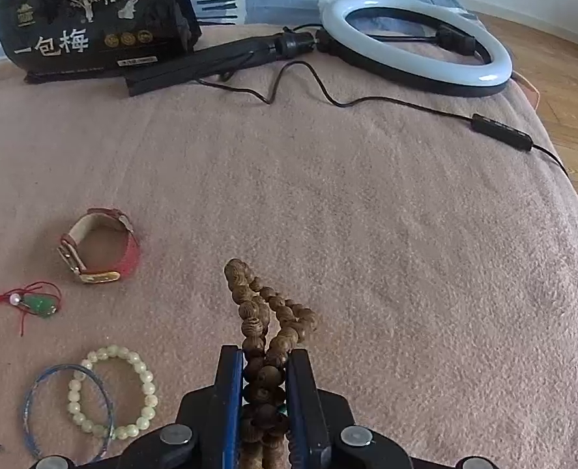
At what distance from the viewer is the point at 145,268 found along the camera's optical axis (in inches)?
10.43

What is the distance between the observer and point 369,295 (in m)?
0.259

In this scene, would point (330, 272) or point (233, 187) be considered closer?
point (330, 272)

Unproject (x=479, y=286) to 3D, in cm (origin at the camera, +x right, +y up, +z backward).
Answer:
(13.8, -3.6, -26.5)

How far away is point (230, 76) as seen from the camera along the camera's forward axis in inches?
15.71

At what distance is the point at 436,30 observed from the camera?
48.8cm

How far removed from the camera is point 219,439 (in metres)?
0.076

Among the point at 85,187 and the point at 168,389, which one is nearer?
the point at 168,389

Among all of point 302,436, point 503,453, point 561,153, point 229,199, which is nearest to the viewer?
point 302,436

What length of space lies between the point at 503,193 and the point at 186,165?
0.276 meters

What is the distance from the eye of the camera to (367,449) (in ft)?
0.242

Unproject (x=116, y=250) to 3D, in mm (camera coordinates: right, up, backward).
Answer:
(-124, -11, -271)

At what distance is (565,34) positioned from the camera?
1333mm

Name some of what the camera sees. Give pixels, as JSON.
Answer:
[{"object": "brown wooden bead necklace", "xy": [264, 322]}, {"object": "blue bangle", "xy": [65, 410]}]

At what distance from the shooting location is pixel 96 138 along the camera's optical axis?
1.125 feet

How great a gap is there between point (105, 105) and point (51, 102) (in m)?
0.079

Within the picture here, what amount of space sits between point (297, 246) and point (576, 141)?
107.5 centimetres

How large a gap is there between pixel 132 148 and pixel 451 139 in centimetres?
29.7
